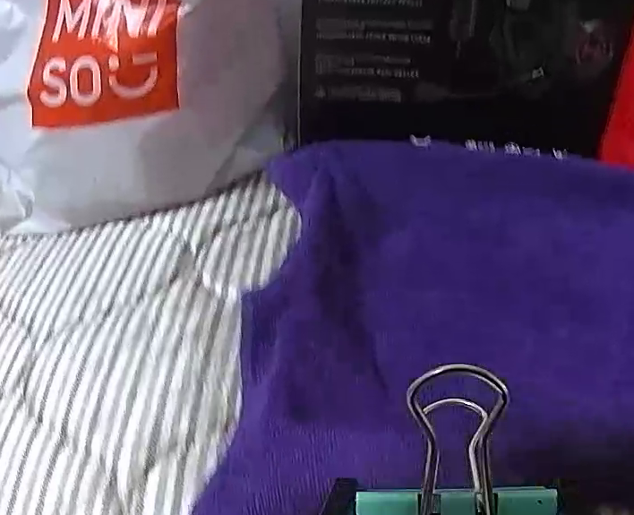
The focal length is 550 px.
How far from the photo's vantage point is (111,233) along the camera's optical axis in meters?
0.33

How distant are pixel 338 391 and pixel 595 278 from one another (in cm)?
16.0

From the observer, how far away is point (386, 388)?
21.3 centimetres

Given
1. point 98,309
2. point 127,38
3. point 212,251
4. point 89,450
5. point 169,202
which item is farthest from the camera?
point 169,202

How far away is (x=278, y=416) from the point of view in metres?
0.17

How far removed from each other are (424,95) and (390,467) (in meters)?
0.25

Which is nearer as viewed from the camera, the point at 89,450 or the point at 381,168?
the point at 89,450

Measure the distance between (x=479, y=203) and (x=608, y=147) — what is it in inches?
4.64

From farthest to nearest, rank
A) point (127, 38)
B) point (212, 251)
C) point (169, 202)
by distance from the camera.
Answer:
point (169, 202) > point (212, 251) > point (127, 38)

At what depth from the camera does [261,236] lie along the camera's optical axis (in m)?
0.32

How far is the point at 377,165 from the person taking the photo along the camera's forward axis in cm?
31.2

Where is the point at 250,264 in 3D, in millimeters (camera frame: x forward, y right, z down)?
(296, -36, 3)

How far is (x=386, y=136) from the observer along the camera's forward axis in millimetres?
354

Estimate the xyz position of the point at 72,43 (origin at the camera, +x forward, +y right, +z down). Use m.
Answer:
(0.250, -0.130, -0.112)

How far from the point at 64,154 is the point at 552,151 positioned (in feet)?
1.02

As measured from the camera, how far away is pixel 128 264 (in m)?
0.30

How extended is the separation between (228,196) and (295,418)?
8.20 inches

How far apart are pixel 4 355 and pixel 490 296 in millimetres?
254

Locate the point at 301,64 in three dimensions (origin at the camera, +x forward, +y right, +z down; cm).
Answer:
(33.0, -1.5, -12.1)

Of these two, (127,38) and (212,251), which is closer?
(127,38)

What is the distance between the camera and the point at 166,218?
13.42 inches

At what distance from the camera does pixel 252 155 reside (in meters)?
0.36

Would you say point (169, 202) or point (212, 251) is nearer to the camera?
point (212, 251)
